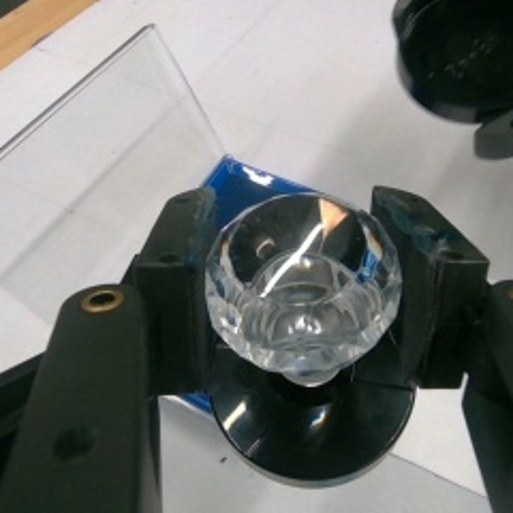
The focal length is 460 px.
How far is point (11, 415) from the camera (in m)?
0.069
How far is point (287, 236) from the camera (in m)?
0.101
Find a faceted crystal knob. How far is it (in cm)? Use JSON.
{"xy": [302, 259], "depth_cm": 9.8}
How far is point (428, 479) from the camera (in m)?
0.191
